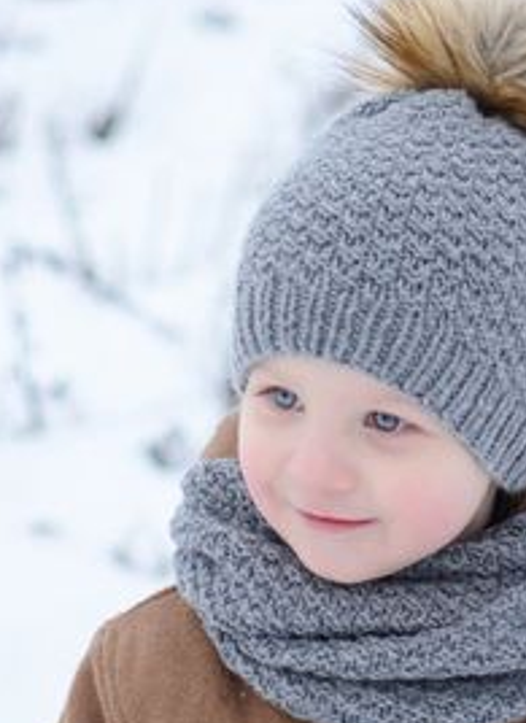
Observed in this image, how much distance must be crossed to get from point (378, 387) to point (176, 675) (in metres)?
0.38

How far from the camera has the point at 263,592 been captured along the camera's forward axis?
1606mm

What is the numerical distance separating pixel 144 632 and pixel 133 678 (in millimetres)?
48

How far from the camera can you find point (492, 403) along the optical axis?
5.06ft

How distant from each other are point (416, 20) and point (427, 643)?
0.62 meters

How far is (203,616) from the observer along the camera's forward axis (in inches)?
64.8

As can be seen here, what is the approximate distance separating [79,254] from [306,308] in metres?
3.27

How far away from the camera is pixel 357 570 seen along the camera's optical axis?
156 cm

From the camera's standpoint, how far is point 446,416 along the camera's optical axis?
1.54m

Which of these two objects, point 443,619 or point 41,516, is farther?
point 41,516

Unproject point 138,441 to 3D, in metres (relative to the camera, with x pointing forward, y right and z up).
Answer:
(4.03, -0.30, -0.20)

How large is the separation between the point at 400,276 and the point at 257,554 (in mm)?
331

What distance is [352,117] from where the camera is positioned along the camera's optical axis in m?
1.67

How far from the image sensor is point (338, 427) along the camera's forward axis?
1.56 meters

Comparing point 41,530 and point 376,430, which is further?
point 41,530

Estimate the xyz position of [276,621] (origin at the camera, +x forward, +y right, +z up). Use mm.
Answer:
(1588, 13, -255)

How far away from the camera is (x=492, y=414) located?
5.08 ft

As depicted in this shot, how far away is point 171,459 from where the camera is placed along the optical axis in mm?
3898

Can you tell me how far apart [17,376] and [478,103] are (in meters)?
2.59

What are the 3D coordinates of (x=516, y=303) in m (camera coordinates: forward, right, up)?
(1.54, 0.24, 0.06)
